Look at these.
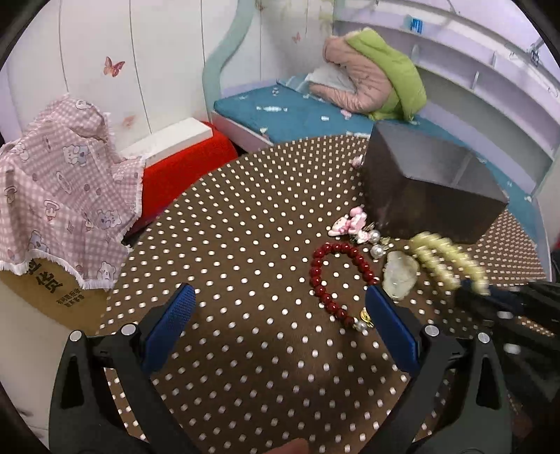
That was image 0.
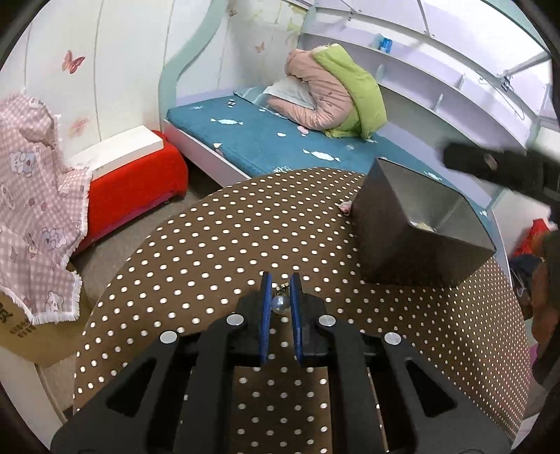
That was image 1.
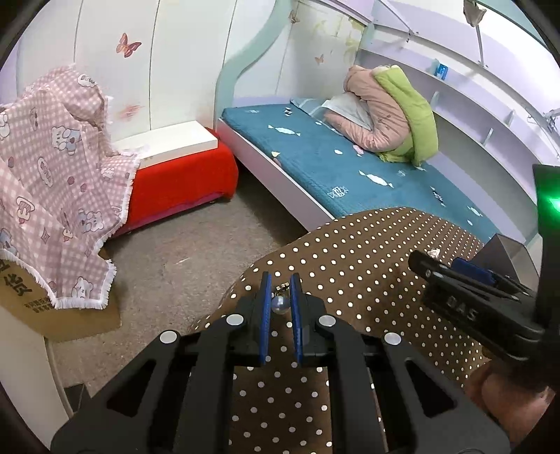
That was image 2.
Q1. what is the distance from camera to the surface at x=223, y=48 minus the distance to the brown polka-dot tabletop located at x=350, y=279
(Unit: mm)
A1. Approximately 655 mm

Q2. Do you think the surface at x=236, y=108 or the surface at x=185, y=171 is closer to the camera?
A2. The surface at x=185, y=171

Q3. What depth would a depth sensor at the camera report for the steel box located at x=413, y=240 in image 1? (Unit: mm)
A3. Approximately 125 mm

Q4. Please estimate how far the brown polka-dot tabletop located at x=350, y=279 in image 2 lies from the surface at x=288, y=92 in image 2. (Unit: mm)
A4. Approximately 1458 mm

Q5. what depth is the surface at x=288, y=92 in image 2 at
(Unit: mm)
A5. Approximately 1262 mm

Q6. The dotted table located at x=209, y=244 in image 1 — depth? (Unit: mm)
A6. Approximately 160 mm

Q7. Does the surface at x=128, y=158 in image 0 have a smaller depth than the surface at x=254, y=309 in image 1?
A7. No

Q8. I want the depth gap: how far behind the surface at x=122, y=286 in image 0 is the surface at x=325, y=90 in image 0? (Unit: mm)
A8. Approximately 942 mm

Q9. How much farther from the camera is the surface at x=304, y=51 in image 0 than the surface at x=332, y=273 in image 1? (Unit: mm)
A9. 1076 mm

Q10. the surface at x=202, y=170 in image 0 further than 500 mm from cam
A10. Yes

